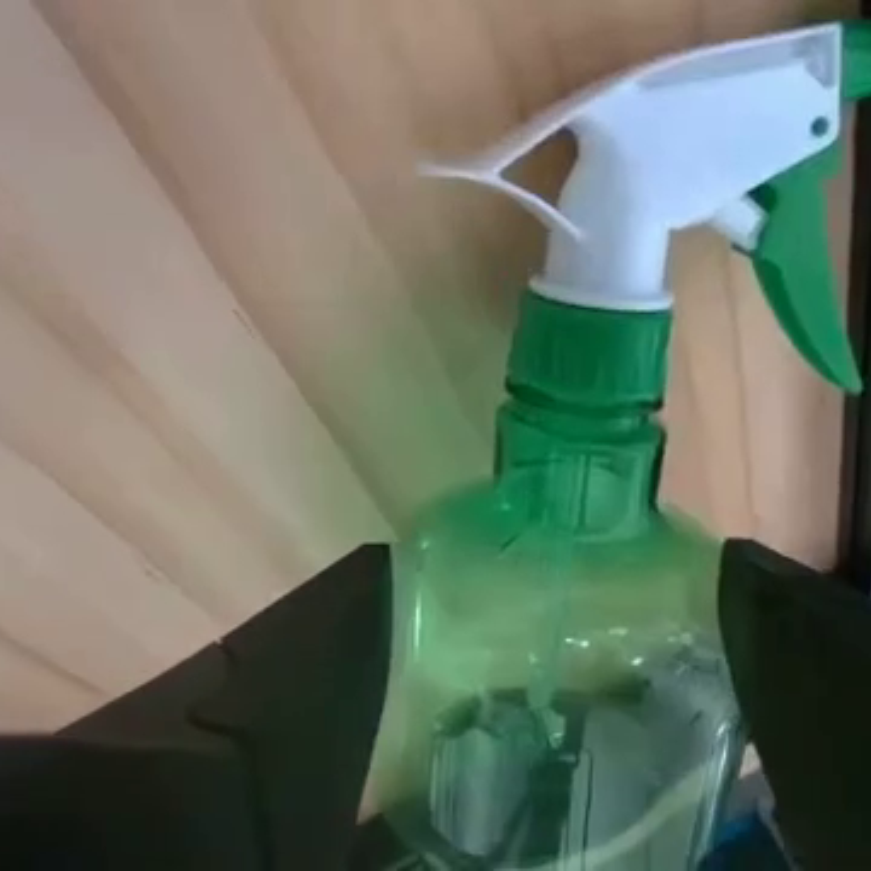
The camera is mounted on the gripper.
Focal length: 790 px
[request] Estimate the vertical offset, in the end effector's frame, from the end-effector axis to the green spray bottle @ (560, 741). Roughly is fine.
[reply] 5 cm down.
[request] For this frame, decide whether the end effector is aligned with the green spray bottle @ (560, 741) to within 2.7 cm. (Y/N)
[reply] N.
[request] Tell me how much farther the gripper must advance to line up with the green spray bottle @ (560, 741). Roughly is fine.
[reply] 2 cm.
